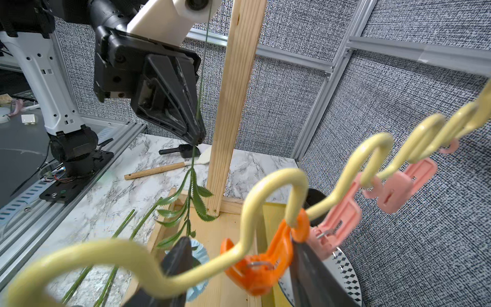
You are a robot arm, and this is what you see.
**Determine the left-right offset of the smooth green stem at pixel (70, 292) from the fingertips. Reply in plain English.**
Approximately 31.1 cm left.

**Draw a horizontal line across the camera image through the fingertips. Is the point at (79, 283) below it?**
Yes.

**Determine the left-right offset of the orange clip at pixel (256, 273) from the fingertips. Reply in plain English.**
Approximately 0.7 cm right.

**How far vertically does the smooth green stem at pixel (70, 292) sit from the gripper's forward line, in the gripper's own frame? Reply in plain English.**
I'd say 27.2 cm down.

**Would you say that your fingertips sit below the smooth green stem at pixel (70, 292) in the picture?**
No.

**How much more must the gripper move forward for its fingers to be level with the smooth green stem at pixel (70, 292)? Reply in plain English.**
Approx. 10.7 cm.

